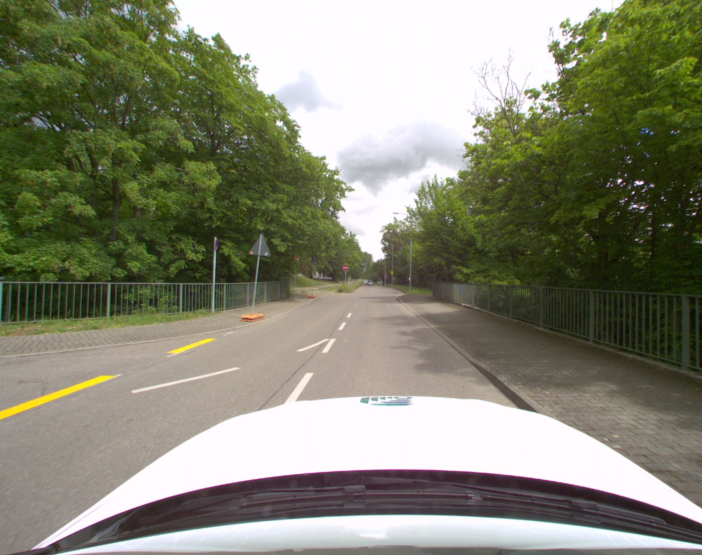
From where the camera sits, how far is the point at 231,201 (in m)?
15.0

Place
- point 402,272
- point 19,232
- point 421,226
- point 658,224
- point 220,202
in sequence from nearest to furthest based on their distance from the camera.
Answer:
point 658,224, point 19,232, point 220,202, point 421,226, point 402,272

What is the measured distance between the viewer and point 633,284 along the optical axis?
7.53 meters

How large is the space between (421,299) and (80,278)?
54.6 ft

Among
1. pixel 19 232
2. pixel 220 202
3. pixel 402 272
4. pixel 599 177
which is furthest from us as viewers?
pixel 402 272

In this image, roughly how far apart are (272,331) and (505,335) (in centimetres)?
636

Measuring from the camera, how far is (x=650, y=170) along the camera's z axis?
548cm

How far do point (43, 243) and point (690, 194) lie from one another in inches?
623

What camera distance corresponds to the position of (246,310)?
1398 cm

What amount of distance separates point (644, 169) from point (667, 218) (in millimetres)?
1153

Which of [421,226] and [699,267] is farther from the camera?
[421,226]

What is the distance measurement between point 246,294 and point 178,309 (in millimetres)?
4022

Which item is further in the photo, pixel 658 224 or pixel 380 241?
pixel 380 241

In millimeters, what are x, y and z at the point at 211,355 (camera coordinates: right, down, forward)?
(-2688, 1506, 6577)

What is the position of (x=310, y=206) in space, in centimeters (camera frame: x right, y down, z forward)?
(-234, -418, 1948)

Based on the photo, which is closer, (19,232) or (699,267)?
(699,267)

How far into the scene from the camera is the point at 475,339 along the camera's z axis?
288 inches

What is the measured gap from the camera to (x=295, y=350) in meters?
6.95

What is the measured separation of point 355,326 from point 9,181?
10.9m

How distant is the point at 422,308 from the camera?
606 inches

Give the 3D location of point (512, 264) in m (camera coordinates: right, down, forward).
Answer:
(9.35, -0.71, 17.72)

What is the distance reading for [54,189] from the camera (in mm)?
10731

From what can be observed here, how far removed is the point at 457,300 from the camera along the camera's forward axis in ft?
55.1
